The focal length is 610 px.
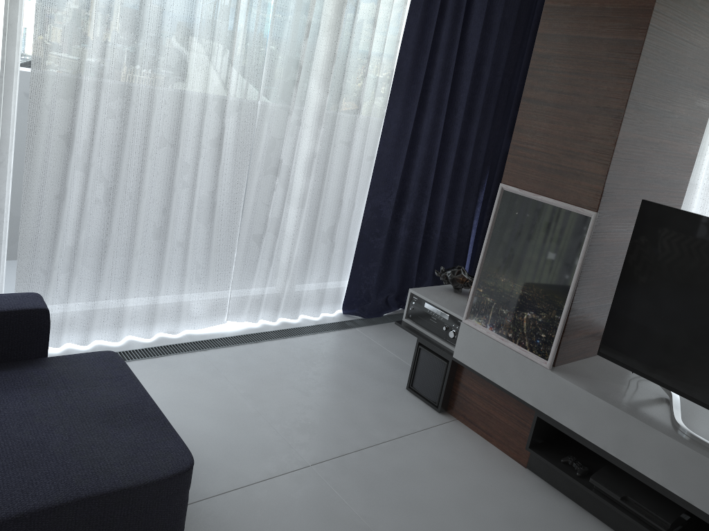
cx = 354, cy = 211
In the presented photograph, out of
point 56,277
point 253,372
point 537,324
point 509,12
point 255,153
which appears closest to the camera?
point 537,324

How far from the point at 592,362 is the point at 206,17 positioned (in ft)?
8.08

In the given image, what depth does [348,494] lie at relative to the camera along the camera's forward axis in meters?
2.36

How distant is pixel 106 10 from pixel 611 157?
2.25 metres

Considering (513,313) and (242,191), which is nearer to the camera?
(513,313)

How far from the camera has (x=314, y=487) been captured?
2.36 metres

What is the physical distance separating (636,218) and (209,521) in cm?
201

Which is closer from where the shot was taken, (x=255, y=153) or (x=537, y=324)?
(x=537, y=324)

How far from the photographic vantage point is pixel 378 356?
361 centimetres

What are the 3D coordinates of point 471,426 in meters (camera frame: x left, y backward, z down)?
(-0.58, -3.00, 1.06)

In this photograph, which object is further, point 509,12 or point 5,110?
point 509,12

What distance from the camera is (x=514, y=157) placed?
282cm

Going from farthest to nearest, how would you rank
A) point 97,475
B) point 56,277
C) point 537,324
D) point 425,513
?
point 56,277 > point 537,324 > point 425,513 > point 97,475

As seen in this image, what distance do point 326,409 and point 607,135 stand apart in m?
1.77

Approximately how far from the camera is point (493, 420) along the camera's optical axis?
9.51 feet

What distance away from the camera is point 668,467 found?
7.32 ft

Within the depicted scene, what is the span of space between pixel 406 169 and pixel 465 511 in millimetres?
2291

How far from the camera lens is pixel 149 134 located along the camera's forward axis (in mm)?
2978

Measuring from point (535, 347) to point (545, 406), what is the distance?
0.81 ft

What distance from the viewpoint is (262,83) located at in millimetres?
3288

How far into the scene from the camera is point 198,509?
7.00ft

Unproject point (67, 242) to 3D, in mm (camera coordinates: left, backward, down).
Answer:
(1363, -2904, 149)

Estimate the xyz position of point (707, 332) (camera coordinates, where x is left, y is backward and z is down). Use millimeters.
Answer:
(-1341, -2324, 464)
